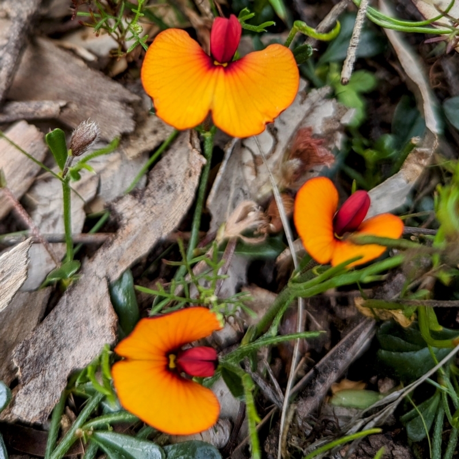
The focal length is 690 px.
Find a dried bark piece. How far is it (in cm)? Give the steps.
Pixel: (91, 291)
Edges: (13, 417), (197, 142)
Size in pixels = √((197 − 13)² + (417 − 142)²) = 331 px
Real size ≈ 4.3 cm
Depth = focal length × real size ÷ size in pixels = 690 × 4.3 ÷ 331 = 9.0 cm
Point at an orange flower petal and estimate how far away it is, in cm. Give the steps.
Pixel: (164, 397)
Edges: (112, 372), (215, 421)
Size in pixels = √((215 − 112)² + (421 − 372)²) = 114 px
Real size ≈ 1.3 cm
Depth = focal length × real size ÷ size in pixels = 690 × 1.3 ÷ 114 = 7.9 cm
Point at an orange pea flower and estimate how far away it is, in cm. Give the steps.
Pixel: (218, 81)
Edges: (142, 70), (297, 90)
Size in pixels = √((297 − 142)² + (90 − 70)²) = 156 px
Real size ≈ 1.9 cm
Depth = focal length × real size ÷ size in pixels = 690 × 1.9 ÷ 156 = 8.4 cm
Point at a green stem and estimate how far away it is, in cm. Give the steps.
Pixel: (199, 199)
Edges: (181, 277), (214, 126)
Size in pixels = √((214 − 181)² + (277 − 126)²) = 155 px
Real size ≈ 2.1 cm
Depth = focal length × real size ÷ size in pixels = 690 × 2.1 ÷ 155 = 9.3 cm
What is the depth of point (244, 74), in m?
0.085
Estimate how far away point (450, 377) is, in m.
0.090
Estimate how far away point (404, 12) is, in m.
0.097
